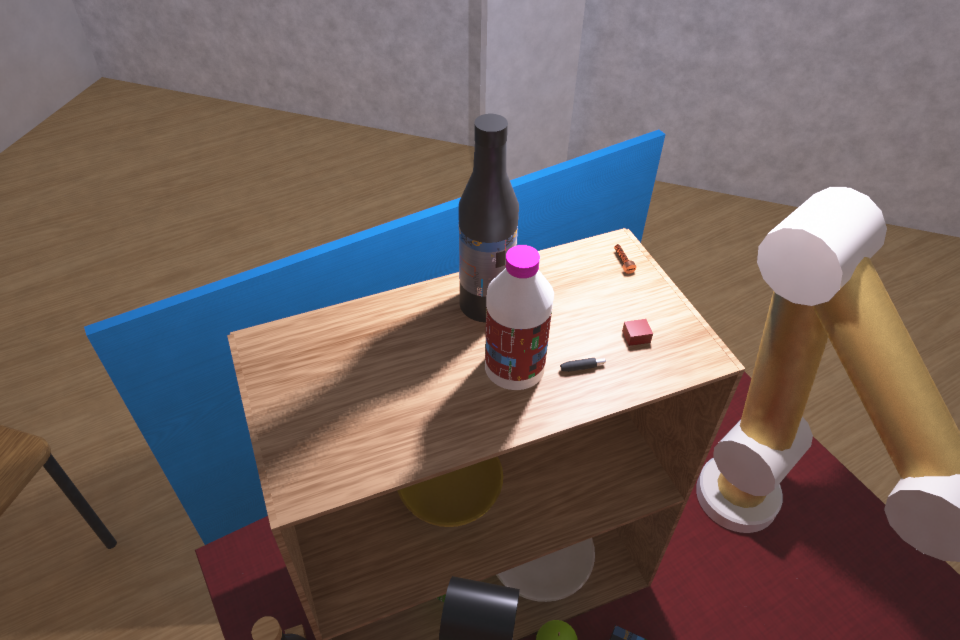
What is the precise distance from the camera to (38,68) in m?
3.28

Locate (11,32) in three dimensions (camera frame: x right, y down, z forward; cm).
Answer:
(-199.1, -122.2, 311.1)

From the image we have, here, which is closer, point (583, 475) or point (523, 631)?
point (583, 475)

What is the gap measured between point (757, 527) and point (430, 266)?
0.71m

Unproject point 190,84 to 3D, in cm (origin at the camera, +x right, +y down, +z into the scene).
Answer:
(-139.0, -113.0, 351.3)

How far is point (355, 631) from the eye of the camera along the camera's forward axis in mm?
1097

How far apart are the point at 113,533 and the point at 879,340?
1.93m

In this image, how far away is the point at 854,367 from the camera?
0.88m

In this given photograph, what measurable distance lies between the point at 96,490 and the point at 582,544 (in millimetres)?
1544

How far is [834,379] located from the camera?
2385 millimetres

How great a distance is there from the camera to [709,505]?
122.4cm

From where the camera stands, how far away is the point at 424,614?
1116 mm

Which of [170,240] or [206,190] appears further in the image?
[206,190]

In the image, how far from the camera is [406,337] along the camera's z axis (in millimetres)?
788

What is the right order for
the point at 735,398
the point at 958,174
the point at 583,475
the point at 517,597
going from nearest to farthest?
1. the point at 517,597
2. the point at 583,475
3. the point at 735,398
4. the point at 958,174

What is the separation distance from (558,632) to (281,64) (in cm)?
291.7

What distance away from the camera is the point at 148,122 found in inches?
132.80
